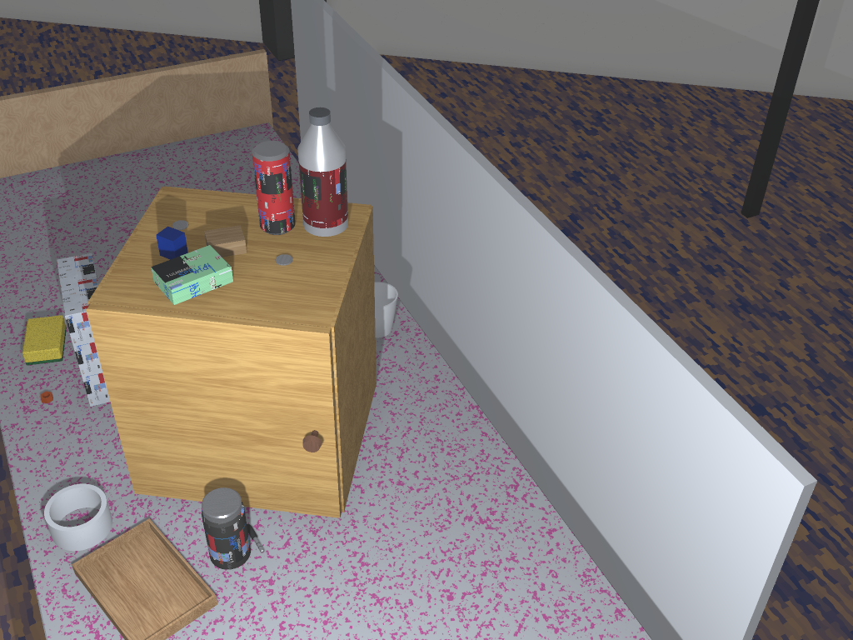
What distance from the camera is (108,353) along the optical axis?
4.494ft

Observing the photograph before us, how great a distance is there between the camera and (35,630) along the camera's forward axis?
2.15 metres

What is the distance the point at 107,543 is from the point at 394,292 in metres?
0.69

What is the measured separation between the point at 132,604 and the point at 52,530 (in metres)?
0.17

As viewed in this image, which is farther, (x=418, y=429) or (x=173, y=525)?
(x=418, y=429)

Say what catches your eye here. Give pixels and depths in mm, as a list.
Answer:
- sponge (44, 340): 1801 mm
- jar (226, 528): 1394 mm

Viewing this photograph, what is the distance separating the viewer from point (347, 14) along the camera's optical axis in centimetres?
434.3

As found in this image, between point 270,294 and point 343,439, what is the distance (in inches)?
10.30

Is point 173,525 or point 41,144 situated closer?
point 173,525

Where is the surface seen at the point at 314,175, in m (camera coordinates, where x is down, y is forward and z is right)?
(-0.206, 1.395, -0.160)

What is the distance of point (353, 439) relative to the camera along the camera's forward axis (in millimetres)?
1569

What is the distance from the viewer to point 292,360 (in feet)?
4.37

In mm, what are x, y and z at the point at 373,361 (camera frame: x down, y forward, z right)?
(72, 1708, -92)

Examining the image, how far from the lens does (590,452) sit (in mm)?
1593

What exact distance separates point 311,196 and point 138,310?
0.965ft

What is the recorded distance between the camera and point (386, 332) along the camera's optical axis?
1870 millimetres

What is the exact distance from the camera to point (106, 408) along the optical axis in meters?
1.71

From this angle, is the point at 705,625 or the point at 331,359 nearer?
the point at 331,359
